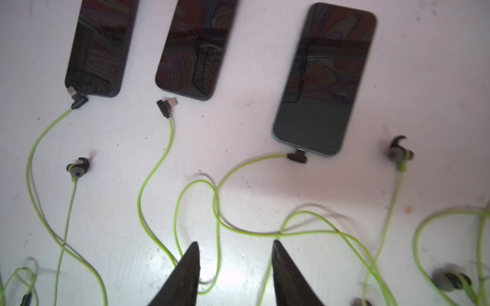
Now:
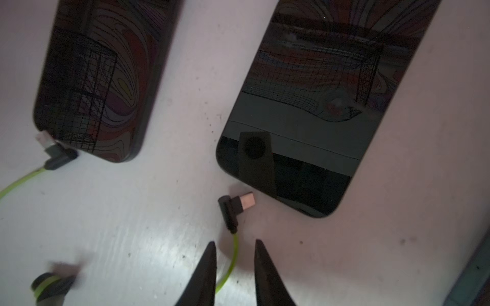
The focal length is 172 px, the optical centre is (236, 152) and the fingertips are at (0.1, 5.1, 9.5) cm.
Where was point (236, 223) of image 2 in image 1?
[168, 113]
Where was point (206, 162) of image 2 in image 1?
[152, 88]
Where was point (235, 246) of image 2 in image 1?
[170, 125]
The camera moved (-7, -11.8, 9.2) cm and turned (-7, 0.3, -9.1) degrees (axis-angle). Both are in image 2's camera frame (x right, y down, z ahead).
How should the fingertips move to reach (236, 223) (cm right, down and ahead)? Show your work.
Match in image 1: (168, 113)
Lens distortion: small
Corrected for the turn = (168, 113) rotated by (7, -0.3, 9.1) degrees = (173, 79)
Shift in y = 79 - 223 = -144 px
Pixels from centre = 79 - 152 = -73 px
Depth = (focal length * move down - pixels from centre * move ahead) / shift = (172 * (-11.8) - (-73) * 9.2) / (-144) = (-2029.6 - (-671.6)) / (-144) = -1358 / (-144) = 9.4 cm
Right of the camera ~ 0.0 cm
Down from the camera ~ 3.6 cm
Offset = (right, down, depth) - fingertips = (0.0, 3.6, 9.4) - (0.1, 5.1, 9.5) = (-0.1, -1.5, -0.1) cm
Is that point where the fingertips would close? maybe
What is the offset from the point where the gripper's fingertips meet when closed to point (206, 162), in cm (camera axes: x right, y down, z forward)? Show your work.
Match in image 1: (152, 88)
Lens distortion: small, but non-square pixels can throw off triangulation
Depth by eye ~ 10.5 cm
Right of the camera = (x - centre x) * depth / focal length = (206 - 236) * 10.5 / 172 = -1.8 cm
Down from the camera = (y - centre y) * depth / focal length = (162 - 152) * 10.5 / 172 = 0.6 cm
Offset = (right, down, depth) - fingertips = (-1.8, 0.6, 10.5) - (0.1, 5.1, 9.5) = (-1.9, -4.5, 1.0) cm
Is that point where the fingertips would close? no
